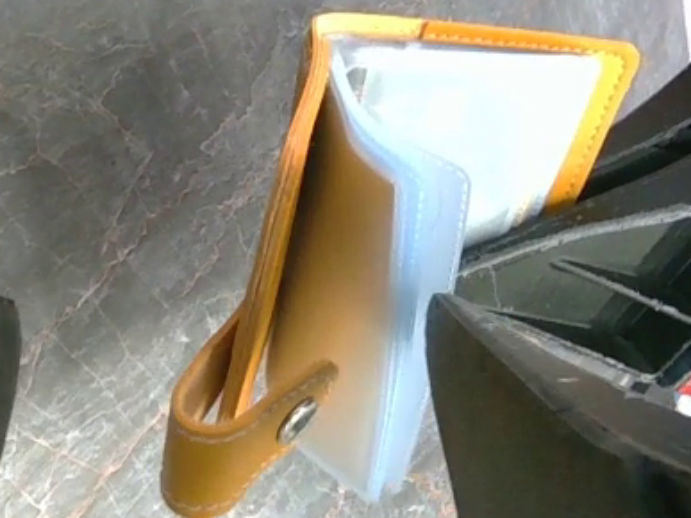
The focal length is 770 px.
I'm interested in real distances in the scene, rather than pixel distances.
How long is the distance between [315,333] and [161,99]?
0.111m

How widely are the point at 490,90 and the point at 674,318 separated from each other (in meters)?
0.099

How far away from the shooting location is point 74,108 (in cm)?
21.2

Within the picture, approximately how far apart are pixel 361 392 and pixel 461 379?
3.5 cm

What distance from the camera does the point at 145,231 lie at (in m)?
0.235

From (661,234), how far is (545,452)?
0.148 m

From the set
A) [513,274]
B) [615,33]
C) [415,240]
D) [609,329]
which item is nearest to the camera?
[415,240]

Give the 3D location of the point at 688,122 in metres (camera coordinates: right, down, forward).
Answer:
(0.094, -0.039, 0.229)

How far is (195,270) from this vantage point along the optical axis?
25.1cm

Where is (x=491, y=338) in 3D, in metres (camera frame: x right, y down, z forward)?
(0.021, 0.012, 0.121)

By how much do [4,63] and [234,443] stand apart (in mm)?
124

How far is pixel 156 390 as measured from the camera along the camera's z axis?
9.48 inches

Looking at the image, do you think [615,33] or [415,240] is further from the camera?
[615,33]

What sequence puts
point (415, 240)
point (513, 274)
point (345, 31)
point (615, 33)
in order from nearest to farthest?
point (415, 240) < point (345, 31) < point (513, 274) < point (615, 33)

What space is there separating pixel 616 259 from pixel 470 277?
0.045m

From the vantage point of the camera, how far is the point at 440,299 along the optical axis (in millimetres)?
145

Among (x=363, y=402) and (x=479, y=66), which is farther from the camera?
(x=479, y=66)

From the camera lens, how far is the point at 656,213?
0.215 meters

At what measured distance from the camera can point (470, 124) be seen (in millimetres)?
191

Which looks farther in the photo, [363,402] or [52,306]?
[52,306]

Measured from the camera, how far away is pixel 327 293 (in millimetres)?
159

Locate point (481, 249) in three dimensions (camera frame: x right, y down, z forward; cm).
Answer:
(3.6, -0.3, 21.9)

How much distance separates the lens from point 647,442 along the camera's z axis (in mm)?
85
